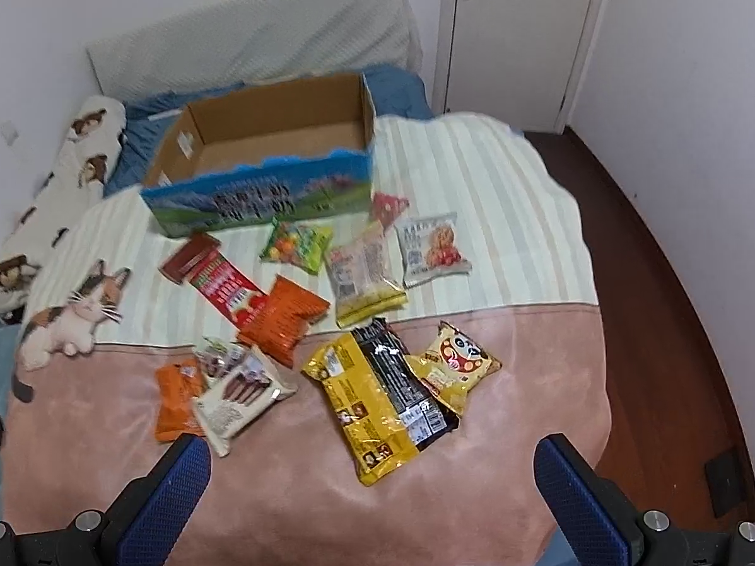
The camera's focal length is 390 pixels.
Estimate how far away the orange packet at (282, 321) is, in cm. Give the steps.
True span ≈ 10.5 cm
Endpoints: (264, 352), (303, 288)
Span in the image = √((303 - 264)² + (352 - 288)²) = 75 px
Depth = focal length · true span / span in the image = 390 · 10.5 / 75 = 54.6 cm
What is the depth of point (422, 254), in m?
0.557
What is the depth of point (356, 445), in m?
0.434
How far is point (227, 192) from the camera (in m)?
0.554
